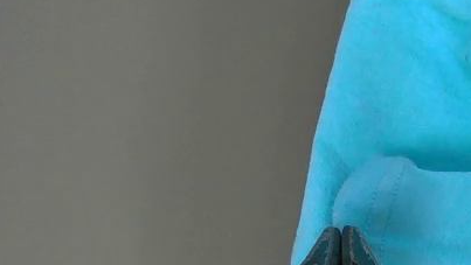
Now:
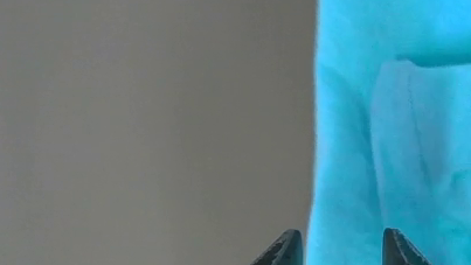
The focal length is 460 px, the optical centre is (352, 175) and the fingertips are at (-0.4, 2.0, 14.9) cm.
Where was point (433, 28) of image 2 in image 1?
[438, 128]
